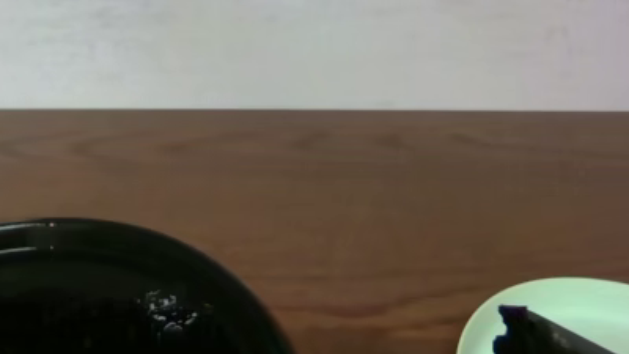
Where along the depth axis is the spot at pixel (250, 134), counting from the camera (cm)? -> 55.0cm
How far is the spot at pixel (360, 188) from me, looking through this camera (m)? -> 0.468m
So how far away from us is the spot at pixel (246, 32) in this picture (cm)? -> 55.6cm
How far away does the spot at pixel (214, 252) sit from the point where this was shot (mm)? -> 380mm
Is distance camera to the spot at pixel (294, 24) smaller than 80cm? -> Yes
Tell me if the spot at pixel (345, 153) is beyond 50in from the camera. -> No
